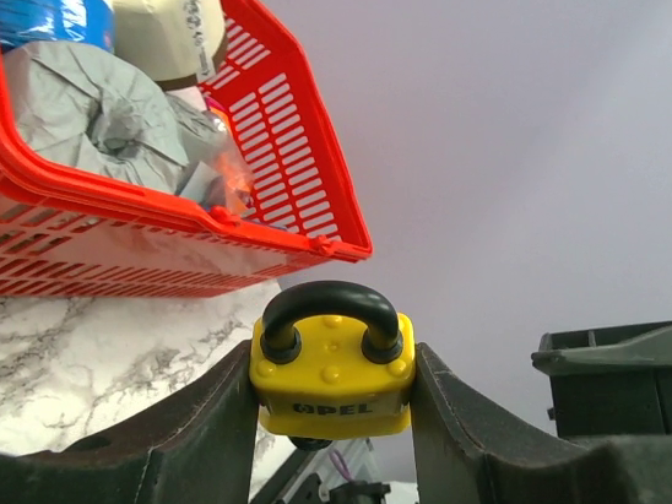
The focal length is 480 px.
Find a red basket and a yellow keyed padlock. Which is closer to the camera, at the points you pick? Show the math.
Red basket: pixel (49, 228), depth ~ 29.0 cm
Yellow keyed padlock: pixel (332, 353), depth ~ 12.6 cm
Depths: 12.6 < 29.0
Closer to the camera: yellow keyed padlock
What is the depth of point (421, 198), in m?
0.80
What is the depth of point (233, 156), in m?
0.52
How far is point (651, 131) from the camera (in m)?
0.68
